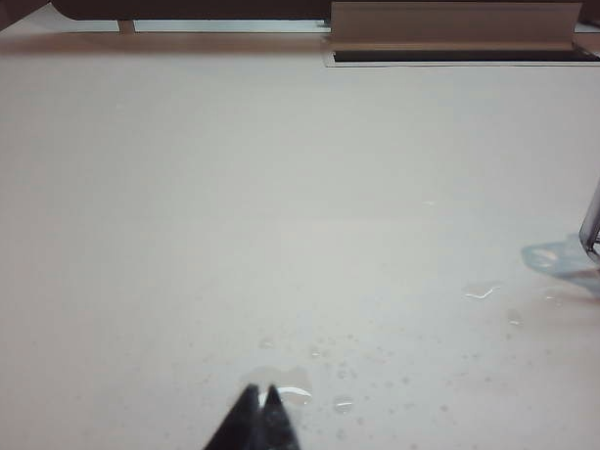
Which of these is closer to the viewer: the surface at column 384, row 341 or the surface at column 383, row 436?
the surface at column 383, row 436
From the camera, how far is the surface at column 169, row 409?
219 millimeters
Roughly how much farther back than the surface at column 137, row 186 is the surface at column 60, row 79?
192 millimeters
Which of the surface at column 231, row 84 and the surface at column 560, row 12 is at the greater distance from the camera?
the surface at column 560, row 12
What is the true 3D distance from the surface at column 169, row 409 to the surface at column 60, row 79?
502 millimeters
